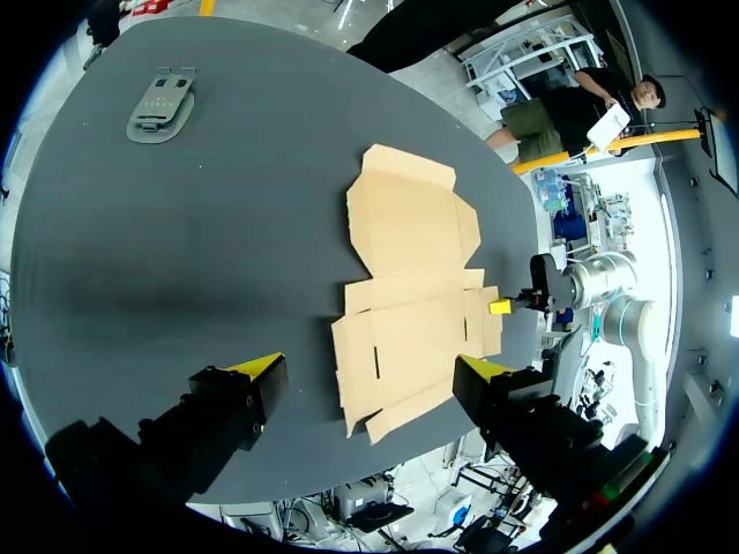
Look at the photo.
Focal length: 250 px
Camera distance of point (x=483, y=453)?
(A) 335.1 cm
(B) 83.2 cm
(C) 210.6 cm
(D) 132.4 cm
D
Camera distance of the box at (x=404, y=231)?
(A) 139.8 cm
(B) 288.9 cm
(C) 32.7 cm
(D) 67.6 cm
C
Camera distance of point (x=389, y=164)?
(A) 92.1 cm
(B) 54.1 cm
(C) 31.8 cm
C
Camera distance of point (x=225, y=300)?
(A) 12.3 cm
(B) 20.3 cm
B
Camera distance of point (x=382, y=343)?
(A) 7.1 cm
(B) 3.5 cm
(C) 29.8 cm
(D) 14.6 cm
C
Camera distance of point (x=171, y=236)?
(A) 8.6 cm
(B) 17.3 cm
B
